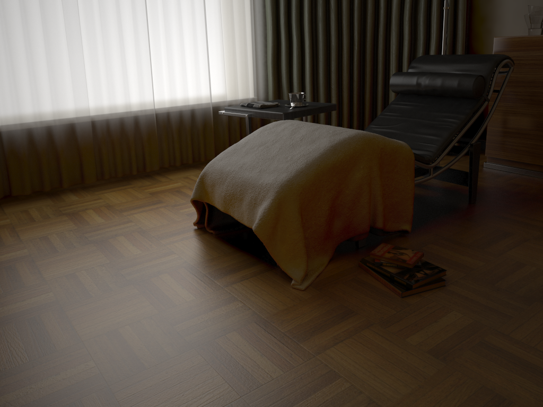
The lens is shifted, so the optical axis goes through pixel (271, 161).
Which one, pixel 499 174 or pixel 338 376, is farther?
pixel 499 174

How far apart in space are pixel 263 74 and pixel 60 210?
6.26 feet

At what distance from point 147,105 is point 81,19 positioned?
69 cm

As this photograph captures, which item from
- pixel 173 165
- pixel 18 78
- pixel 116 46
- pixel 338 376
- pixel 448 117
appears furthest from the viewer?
pixel 173 165

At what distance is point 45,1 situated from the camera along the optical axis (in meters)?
2.82

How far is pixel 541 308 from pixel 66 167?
271 cm

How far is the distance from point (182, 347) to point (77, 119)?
80.9 inches

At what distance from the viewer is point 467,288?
67.4 inches

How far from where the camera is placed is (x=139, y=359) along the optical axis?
4.53 ft

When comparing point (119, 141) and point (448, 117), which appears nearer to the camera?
point (448, 117)

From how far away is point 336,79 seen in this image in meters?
3.71

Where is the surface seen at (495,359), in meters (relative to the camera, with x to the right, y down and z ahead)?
(0.64, 0.56, 1.33)

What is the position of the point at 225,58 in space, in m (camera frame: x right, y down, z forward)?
(-0.36, -0.80, 3.64)

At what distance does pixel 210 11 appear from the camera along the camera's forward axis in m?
3.50

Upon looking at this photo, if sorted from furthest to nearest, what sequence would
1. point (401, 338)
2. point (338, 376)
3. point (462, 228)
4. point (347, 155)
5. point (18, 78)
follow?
point (18, 78), point (462, 228), point (347, 155), point (401, 338), point (338, 376)

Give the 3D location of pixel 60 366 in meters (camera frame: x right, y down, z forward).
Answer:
(-0.61, 0.60, 1.36)

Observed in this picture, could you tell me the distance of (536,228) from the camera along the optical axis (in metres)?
2.23

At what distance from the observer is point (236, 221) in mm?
2343

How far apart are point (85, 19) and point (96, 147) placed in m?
0.83

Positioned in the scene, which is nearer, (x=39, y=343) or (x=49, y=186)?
(x=39, y=343)

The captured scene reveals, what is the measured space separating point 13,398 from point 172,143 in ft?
7.80

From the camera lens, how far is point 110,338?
149cm

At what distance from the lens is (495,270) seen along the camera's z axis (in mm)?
1841
